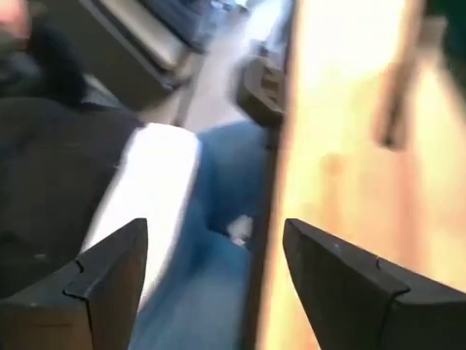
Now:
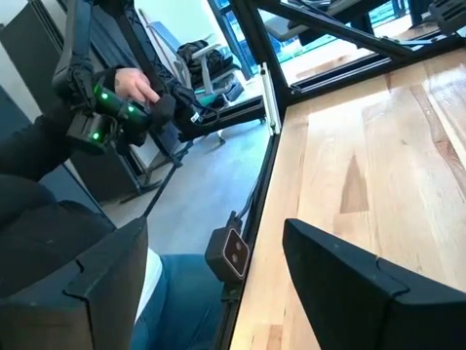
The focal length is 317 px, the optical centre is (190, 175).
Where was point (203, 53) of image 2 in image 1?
out of view
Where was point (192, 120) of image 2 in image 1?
out of view
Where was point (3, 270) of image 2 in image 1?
[38, 181]
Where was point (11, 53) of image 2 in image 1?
out of view
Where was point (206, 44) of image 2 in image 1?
out of view
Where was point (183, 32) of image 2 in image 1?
out of view
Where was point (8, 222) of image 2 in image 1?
[29, 137]
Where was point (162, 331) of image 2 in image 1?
[215, 209]
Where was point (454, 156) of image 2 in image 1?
out of view
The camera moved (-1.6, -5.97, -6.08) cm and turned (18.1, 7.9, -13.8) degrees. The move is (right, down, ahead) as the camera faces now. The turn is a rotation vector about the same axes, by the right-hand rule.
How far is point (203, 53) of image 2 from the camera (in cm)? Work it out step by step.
Same point in image 1: out of view, so can't triangulate
Estimated depth ≈ 248.9 cm
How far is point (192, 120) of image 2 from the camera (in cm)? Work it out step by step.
Same point in image 1: out of view, so can't triangulate
Estimated depth ≈ 79.8 cm
